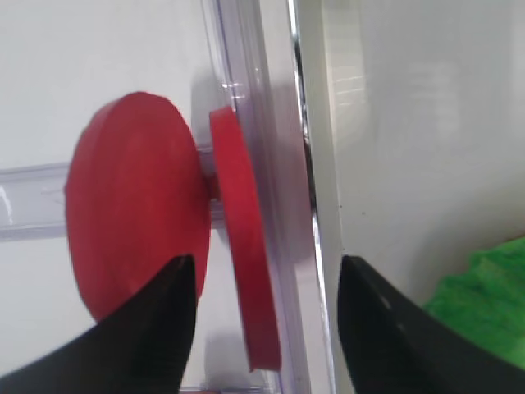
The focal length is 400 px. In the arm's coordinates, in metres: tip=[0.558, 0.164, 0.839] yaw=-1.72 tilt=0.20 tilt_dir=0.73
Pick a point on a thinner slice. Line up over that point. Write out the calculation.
Thinner slice: at (242, 246)
Going straight down, the gripper lands at: (267, 272)
Gap right in the picture ≈ -0.003 m
Gap up in the picture ≈ 0.017 m
Picture right, in the arm's axes = (cos(yaw), sin(yaw)) = (cos(-1.72), sin(-1.72)) = (-0.149, -0.989)
Picture up, in the arm's axes = (-sin(yaw), cos(yaw)) = (0.989, -0.149)
Move = gap right × picture right + gap up × picture up = -0.003 × (-0.149, -0.989) + 0.017 × (0.989, -0.149) = (0.017, 0.000) m
New position = tip + move = (0.558, 0.164) + (0.017, 0.000) = (0.575, 0.164) m
Distance to move = √(0.017² + 0.000²) = 0.017 m
Lined up before the move (within 0.02 m)? 0.017 < 0.02, so yes
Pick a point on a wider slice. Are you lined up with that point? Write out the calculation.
Wider slice: at (135, 222)
Going straight down, the gripper lands at: (267, 272)
Gap right in the picture ≈ -0.035 m
Gap up in the picture ≈ 0.018 m
Picture right, in the arm's axes = (cos(yaw), sin(yaw)) = (cos(-1.72), sin(-1.72)) = (-0.149, -0.989)
Picture up, in the arm's axes = (-sin(yaw), cos(yaw)) = (0.989, -0.149)
Move = gap right × picture right + gap up × picture up = -0.035 × (-0.149, -0.989) + 0.018 × (0.989, -0.149) = (0.023, 0.032) m
New position = tip + move = (0.558, 0.164) + (0.023, 0.032) = (0.581, 0.196) m
Distance to move = √(0.023² + 0.032²) = 0.039 m
Lined up (within 0.02 m)? 0.039 ≥ 0.02, so no
